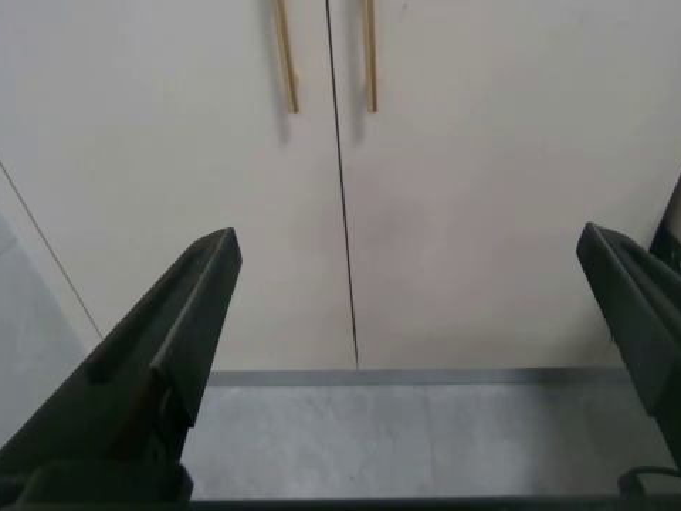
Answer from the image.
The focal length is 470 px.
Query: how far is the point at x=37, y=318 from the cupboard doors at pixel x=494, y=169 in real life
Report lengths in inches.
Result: 24.4 in
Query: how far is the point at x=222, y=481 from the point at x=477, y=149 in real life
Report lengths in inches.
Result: 24.5 in
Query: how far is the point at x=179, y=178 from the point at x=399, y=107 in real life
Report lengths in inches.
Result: 10.1 in
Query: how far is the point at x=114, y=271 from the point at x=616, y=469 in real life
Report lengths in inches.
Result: 31.4 in
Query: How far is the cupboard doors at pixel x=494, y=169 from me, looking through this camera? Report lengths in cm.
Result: 50.7 cm
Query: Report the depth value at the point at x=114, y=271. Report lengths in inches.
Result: 24.7 in
